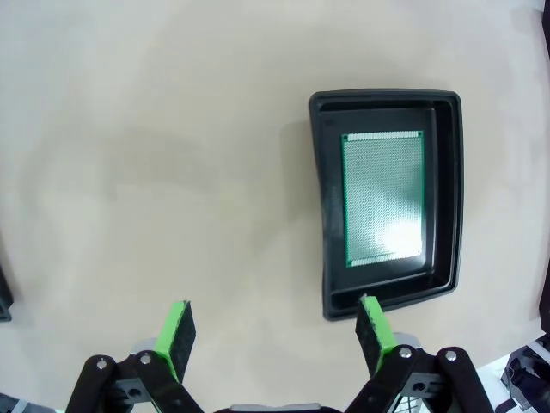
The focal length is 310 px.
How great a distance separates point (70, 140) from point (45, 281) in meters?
0.152

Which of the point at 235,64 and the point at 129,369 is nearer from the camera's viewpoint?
the point at 129,369

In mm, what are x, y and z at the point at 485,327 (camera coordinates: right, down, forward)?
(279, 156, 325)

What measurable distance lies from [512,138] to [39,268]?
53.2 centimetres

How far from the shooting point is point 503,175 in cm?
27.7

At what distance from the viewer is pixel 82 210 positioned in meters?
0.245

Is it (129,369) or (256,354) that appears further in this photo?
(256,354)

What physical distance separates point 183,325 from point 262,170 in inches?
6.11

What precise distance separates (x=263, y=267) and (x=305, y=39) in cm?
20.1

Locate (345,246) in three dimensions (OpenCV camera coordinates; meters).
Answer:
(0.063, 0.033, 0.274)

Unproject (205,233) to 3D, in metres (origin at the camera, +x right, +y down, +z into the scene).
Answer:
(-0.060, 0.020, 0.261)

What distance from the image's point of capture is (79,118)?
0.226m

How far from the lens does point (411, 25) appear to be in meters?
0.233

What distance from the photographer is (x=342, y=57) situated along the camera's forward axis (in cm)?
23.7

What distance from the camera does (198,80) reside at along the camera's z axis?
0.231 meters

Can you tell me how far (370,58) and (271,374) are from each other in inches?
12.96

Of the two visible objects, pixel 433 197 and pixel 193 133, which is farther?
pixel 433 197

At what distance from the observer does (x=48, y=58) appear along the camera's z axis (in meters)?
0.208

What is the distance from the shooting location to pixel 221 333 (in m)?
0.285

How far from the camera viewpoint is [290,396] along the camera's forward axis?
31.4 cm

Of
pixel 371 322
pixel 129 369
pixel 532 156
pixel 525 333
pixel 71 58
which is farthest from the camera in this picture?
pixel 525 333

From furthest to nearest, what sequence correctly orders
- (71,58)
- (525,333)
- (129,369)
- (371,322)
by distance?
1. (525,333)
2. (71,58)
3. (371,322)
4. (129,369)

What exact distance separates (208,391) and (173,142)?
0.875 ft
